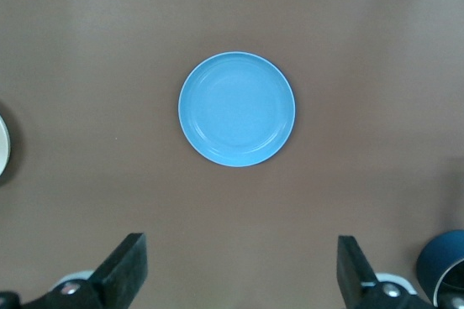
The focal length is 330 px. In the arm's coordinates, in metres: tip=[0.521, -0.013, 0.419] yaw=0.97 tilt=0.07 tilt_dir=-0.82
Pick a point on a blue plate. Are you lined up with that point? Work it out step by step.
Blue plate: pixel (235, 98)
Where the gripper would land: (261, 116)
Error right in the picture ≈ -0.045 m
Error up in the picture ≈ 0.031 m
Picture right, in the arm's axes = (cos(yaw), sin(yaw)) = (cos(0.97), sin(0.97)) = (0.565, 0.825)
Picture up, in the arm's axes = (-sin(yaw), cos(yaw)) = (-0.825, 0.565)
Move = error right * picture right + error up * picture up = -0.045 * (0.565, 0.825) + 0.031 * (-0.825, 0.565) = (-0.051, -0.020) m
New position = tip + move = (0.521, -0.013) + (-0.051, -0.020) = (0.470, -0.033) m
Length of the move = sqrt((-0.051)^2 + (-0.020)^2) = 0.055 m
Lined up (within 0.02 m)? 0.055 >= 0.02, so no
